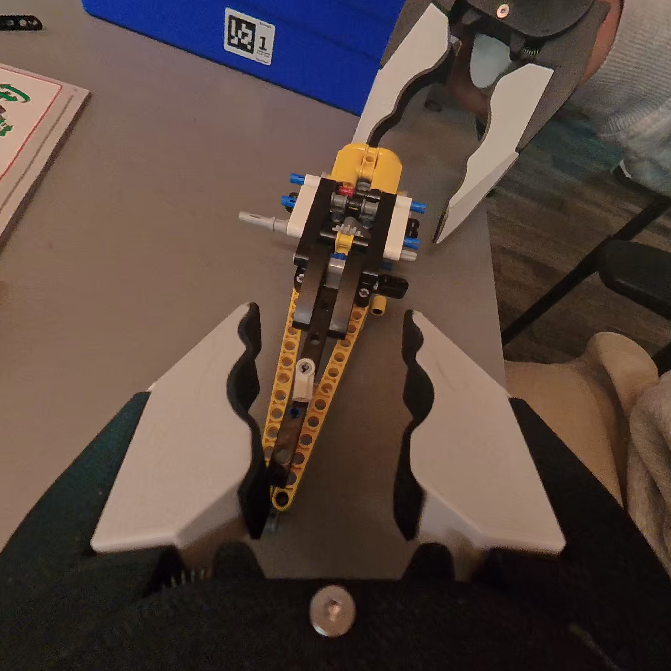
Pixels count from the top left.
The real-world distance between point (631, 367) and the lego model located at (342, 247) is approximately 28 centimetres.
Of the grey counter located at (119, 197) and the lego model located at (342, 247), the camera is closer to the lego model.
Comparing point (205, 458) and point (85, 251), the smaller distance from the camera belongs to point (205, 458).
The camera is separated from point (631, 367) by 31 centimetres.
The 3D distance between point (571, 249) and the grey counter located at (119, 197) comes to 205 centimetres.
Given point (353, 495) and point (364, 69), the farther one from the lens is point (364, 69).
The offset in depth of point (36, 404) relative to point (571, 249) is -167 centimetres.
